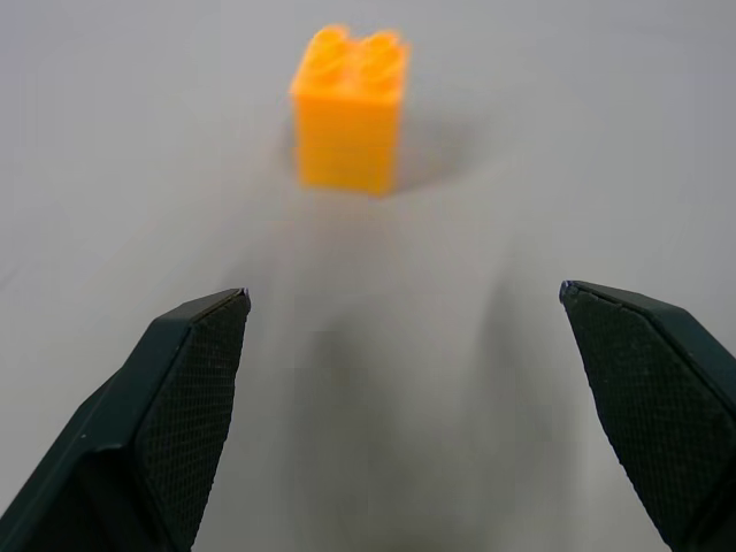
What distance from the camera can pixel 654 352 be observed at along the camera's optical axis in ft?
0.23

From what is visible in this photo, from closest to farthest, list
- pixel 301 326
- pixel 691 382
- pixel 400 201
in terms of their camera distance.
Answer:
pixel 691 382 → pixel 301 326 → pixel 400 201

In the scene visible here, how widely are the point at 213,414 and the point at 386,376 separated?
2.06 inches

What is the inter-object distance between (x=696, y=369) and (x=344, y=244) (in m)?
0.10

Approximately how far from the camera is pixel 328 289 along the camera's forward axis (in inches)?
5.18

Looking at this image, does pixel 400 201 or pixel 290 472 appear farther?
pixel 400 201

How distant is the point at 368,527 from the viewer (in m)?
0.10

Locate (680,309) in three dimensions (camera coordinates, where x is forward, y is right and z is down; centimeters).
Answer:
(7.5, 5.2, 0.6)

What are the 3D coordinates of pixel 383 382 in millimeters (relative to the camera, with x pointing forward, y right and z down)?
(117, 4, 28)

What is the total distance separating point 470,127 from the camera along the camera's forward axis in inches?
7.23

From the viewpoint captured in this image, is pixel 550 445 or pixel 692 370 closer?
pixel 692 370

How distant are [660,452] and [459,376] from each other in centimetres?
5.5

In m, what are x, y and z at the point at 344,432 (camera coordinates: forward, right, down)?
(0.107, -0.006, 0.037)

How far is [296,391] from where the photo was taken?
10.9 centimetres

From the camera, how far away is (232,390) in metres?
0.09

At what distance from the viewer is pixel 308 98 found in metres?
0.13

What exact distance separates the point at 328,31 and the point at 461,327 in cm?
10.2

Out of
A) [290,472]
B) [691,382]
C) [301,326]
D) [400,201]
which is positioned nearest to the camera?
[691,382]

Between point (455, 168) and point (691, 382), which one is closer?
point (691, 382)

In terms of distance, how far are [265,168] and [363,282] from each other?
0.06 m

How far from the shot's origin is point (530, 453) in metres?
0.11

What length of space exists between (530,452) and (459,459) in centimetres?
1.7

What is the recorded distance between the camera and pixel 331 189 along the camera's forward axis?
15.7 cm
